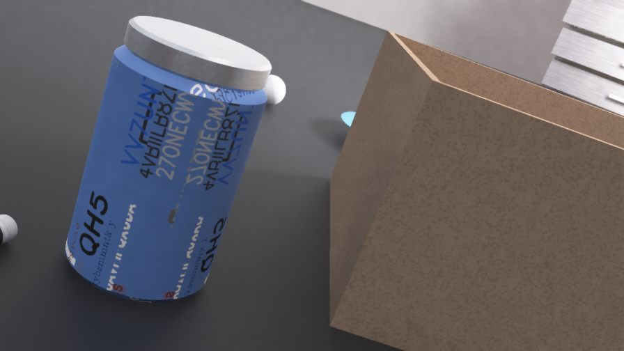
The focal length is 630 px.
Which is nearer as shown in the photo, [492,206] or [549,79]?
[492,206]

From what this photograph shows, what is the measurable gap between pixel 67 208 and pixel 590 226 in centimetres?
34.0

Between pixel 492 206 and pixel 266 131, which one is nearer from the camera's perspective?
pixel 492 206

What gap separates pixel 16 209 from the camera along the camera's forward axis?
0.41 m

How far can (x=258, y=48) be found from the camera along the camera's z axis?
1360 mm

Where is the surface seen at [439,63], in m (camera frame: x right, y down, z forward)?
(0.130, -0.115, 0.646)

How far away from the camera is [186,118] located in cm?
32.1

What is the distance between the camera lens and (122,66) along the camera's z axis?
0.33 meters

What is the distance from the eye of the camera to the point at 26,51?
2.436 ft

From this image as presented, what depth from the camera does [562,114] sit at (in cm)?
65.9

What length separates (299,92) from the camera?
107.7cm

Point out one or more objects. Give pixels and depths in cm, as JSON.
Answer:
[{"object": "ball", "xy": [274, 90], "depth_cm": 88.9}, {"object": "jar", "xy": [165, 159], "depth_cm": 32.7}]

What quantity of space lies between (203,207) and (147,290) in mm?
57

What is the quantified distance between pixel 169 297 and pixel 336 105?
2.469ft

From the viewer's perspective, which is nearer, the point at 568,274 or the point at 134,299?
the point at 134,299

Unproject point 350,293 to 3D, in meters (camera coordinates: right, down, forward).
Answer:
(0.025, 0.075, 0.402)

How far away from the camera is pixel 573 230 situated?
0.38 meters

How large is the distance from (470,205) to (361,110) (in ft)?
0.88
